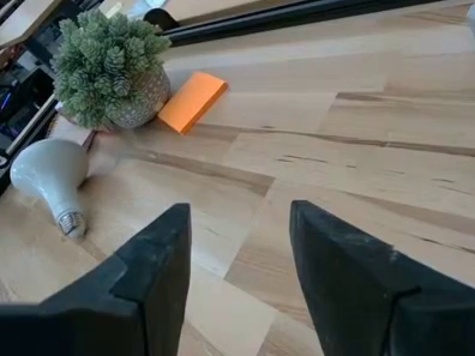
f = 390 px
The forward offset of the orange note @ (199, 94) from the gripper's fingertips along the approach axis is 35cm.
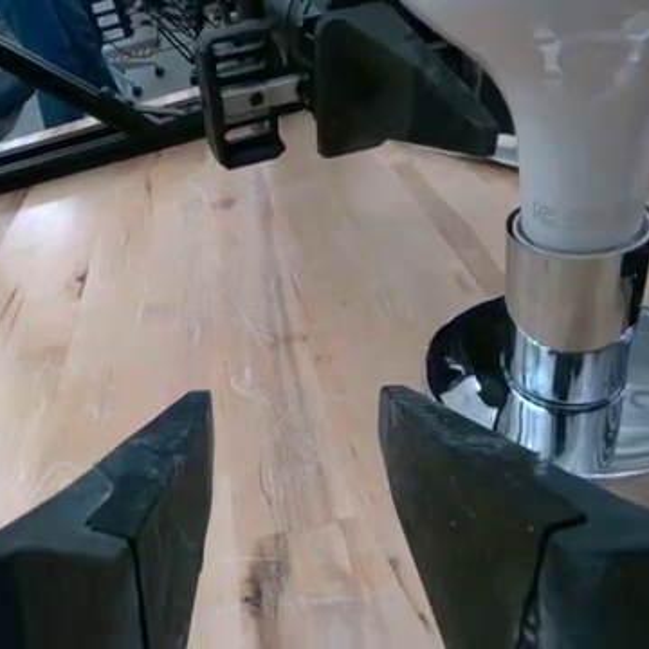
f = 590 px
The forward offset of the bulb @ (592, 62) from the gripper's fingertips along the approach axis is 4cm.
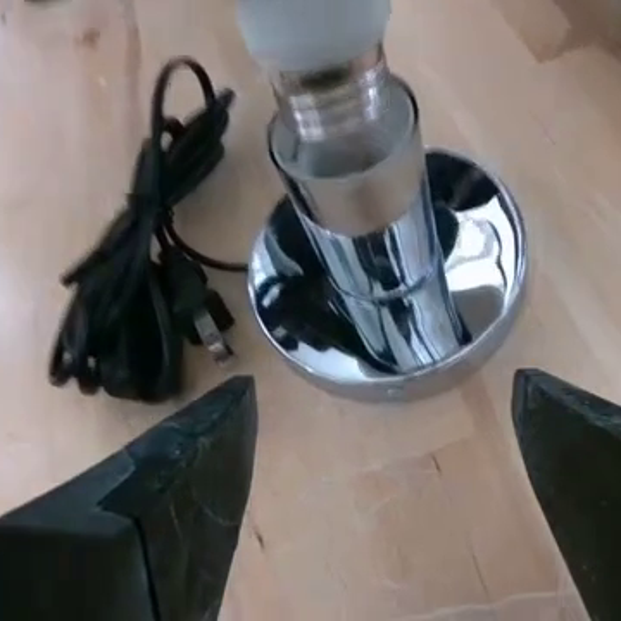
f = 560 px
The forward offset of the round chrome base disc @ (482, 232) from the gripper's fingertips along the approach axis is 9cm.
